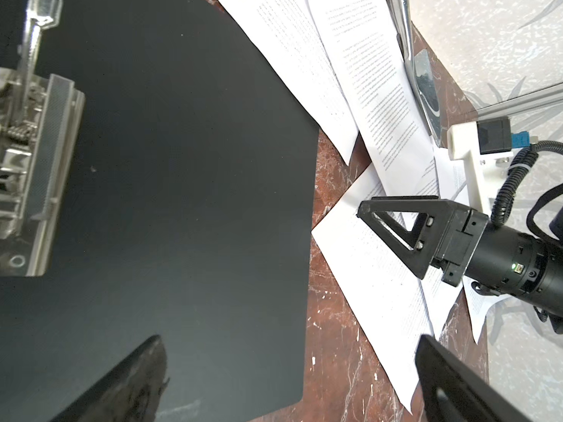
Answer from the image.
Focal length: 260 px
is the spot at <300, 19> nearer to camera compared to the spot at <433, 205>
no
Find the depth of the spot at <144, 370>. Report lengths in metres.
0.085
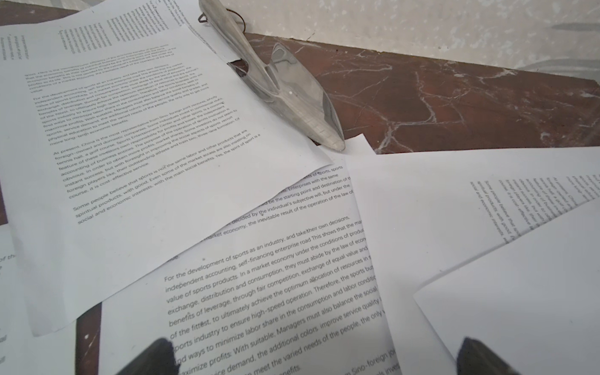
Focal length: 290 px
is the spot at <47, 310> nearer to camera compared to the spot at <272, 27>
yes
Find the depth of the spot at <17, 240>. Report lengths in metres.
0.192
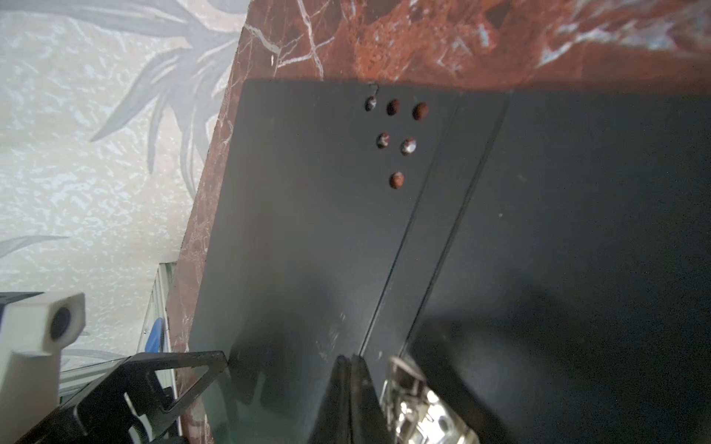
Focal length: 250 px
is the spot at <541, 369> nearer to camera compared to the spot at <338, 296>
yes
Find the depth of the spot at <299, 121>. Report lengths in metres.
0.178
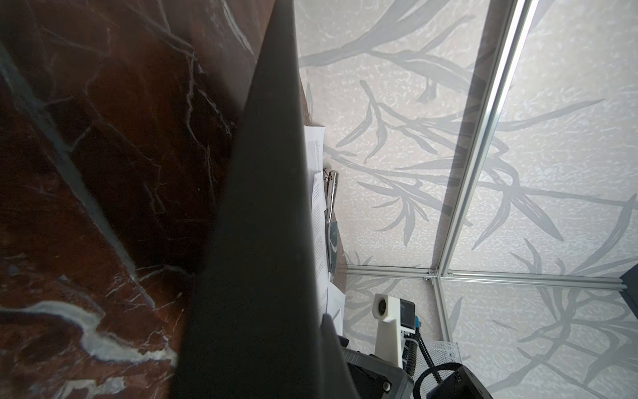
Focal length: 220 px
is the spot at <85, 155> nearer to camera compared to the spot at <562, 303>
yes
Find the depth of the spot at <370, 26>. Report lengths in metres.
0.426
